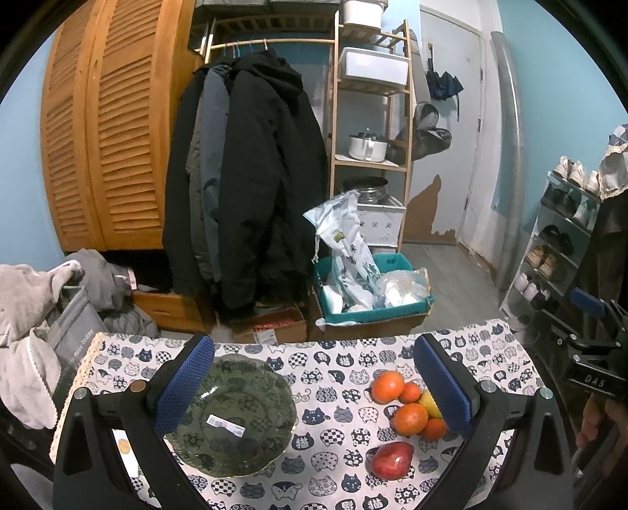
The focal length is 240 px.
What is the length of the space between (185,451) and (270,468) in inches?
6.03

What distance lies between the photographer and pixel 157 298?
83.2 cm

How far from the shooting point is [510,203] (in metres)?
1.158

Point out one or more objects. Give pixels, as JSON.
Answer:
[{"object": "green glass bowl", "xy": [236, 416]}]

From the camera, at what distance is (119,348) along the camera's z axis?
422mm

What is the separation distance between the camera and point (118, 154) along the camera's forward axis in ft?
1.741

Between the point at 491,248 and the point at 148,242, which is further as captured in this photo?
the point at 491,248

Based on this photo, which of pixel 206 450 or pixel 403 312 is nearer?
pixel 206 450

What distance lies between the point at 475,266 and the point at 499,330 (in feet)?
4.296

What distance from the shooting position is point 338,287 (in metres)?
0.726

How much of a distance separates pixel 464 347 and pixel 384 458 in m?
0.373

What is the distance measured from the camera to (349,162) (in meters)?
0.787

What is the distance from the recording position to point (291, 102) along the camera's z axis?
0.672 meters

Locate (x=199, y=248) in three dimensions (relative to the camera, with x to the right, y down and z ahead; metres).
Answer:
(-0.322, -0.045, 0.636)

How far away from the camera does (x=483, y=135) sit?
1322mm

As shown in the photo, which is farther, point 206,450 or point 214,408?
point 214,408

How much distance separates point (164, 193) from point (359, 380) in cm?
73.8

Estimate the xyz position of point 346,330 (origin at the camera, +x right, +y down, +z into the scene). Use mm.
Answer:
(98, 187, 667)
